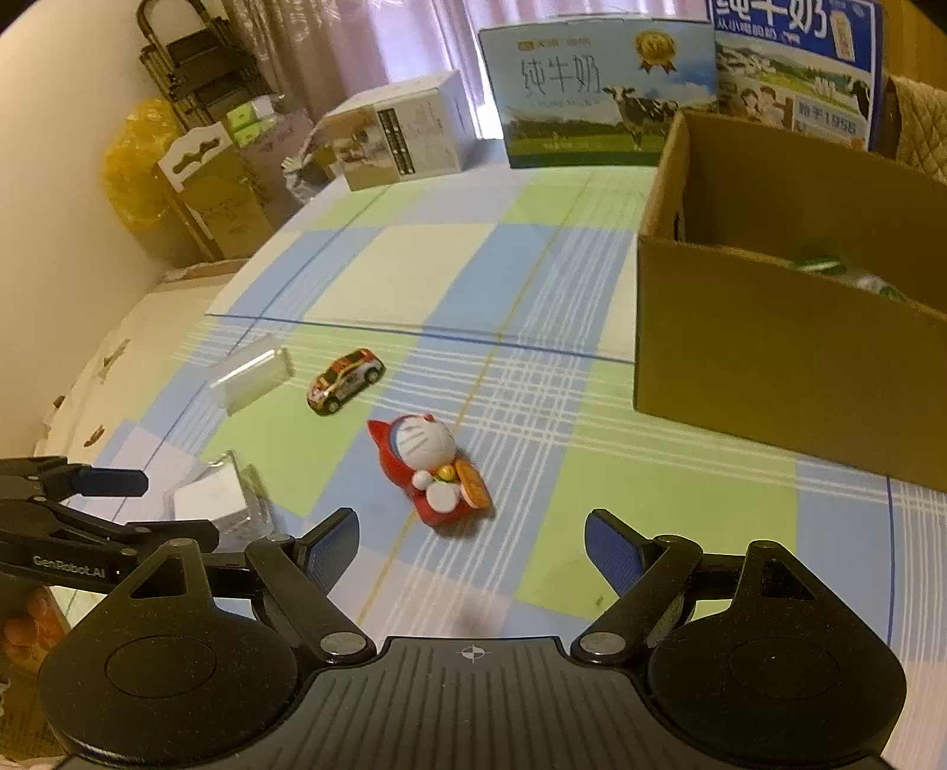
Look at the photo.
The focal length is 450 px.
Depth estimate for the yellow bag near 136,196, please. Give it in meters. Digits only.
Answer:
1.068
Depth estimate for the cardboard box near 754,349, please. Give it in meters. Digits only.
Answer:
0.182
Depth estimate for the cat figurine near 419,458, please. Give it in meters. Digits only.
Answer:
0.237
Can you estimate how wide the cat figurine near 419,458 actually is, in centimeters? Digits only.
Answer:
4.0
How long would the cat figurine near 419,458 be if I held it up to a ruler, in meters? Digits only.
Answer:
0.065
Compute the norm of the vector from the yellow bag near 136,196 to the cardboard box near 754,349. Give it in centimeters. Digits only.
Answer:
172.0
